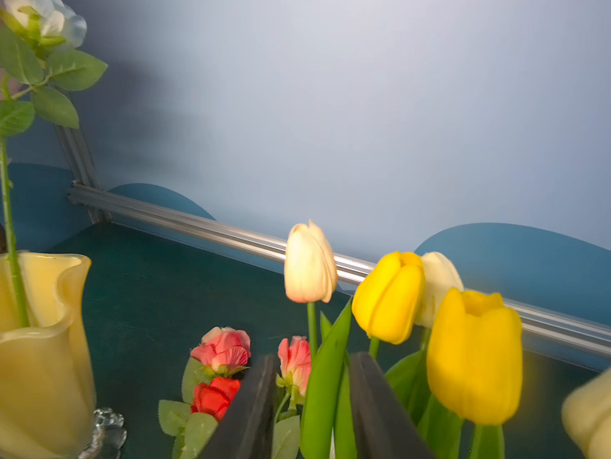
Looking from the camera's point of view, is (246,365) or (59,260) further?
(246,365)

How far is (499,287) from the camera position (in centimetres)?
44.4

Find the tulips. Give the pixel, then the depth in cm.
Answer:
[474, 355], 11.5 cm

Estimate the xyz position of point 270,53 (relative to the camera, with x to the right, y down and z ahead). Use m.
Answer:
(-0.053, -0.246, 0.408)

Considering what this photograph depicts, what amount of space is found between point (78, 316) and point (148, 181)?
1.576 ft

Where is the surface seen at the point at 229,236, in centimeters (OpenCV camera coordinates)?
(-15.5, 1.1, 57.8)

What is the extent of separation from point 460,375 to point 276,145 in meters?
0.426

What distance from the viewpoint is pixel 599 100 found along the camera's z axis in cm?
30.0

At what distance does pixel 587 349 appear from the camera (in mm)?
398

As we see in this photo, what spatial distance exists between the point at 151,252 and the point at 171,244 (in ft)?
0.156

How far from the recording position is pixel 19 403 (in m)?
0.223

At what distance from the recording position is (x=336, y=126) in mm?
424

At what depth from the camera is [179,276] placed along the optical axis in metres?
0.592

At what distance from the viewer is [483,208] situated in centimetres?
40.0

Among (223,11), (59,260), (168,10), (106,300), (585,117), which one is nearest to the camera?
(59,260)

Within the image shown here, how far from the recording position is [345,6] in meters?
0.345

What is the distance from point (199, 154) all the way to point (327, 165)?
0.876ft

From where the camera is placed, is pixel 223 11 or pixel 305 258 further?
pixel 223 11
